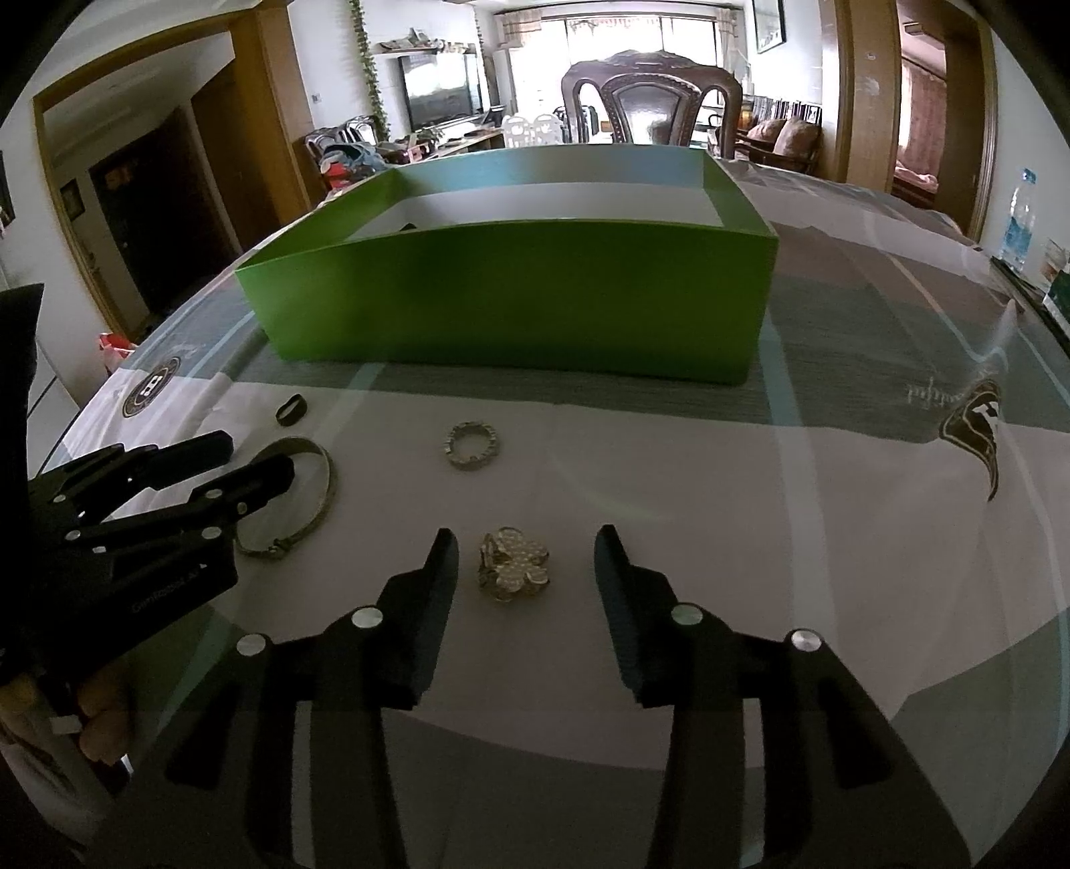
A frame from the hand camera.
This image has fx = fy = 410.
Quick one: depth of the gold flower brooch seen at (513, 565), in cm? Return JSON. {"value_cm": 12.4}
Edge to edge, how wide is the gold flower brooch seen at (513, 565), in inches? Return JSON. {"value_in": 0.9}
